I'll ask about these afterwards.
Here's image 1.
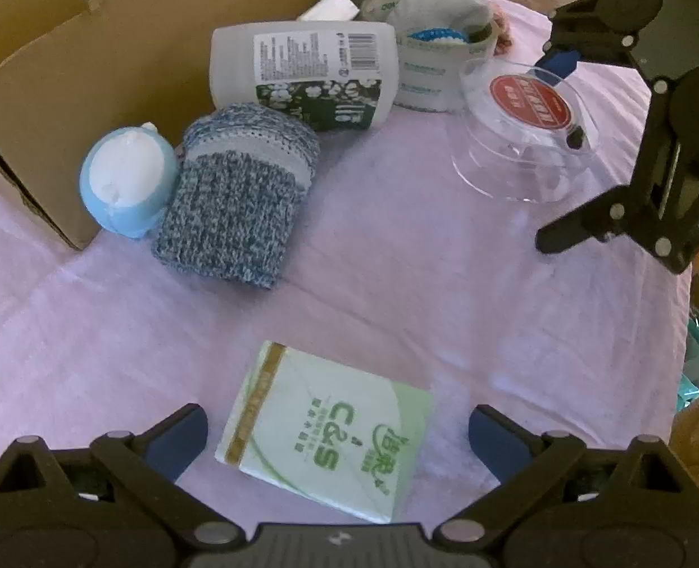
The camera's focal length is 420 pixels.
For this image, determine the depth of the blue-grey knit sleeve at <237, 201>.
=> ~15.2cm.
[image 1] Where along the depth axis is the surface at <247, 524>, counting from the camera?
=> ~12.7cm.
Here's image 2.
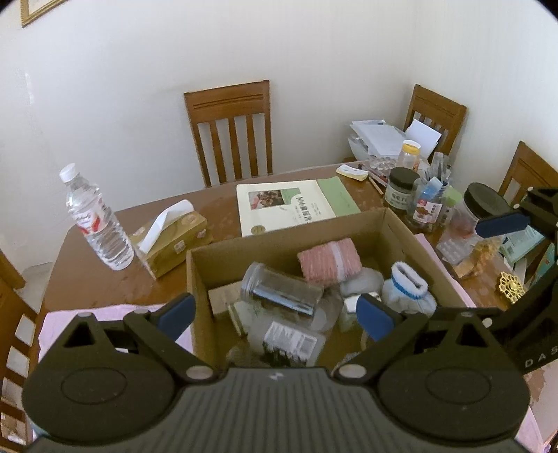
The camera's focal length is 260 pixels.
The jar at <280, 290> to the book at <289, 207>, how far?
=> ~24.4cm.
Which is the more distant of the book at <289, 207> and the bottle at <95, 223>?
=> The book.
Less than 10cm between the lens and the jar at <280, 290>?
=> No.
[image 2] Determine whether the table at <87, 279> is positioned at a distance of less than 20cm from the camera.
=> No.
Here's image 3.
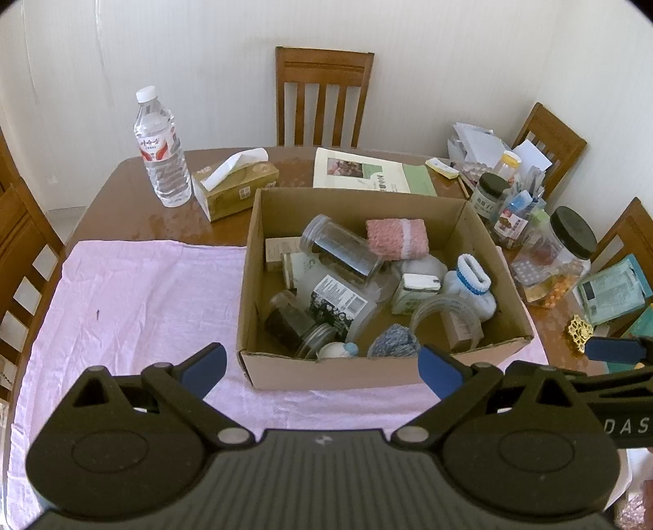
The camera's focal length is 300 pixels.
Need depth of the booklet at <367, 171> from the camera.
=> ~55.2cm.
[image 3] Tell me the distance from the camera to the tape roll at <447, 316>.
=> ~36.5cm.
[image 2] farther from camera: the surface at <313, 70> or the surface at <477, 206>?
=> The surface at <313, 70>.
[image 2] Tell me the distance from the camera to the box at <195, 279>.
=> ~29.7cm.
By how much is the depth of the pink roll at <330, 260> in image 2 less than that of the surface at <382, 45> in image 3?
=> 60.3cm.
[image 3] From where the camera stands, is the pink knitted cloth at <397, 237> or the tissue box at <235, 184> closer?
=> The pink knitted cloth.
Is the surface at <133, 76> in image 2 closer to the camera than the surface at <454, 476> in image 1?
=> No.
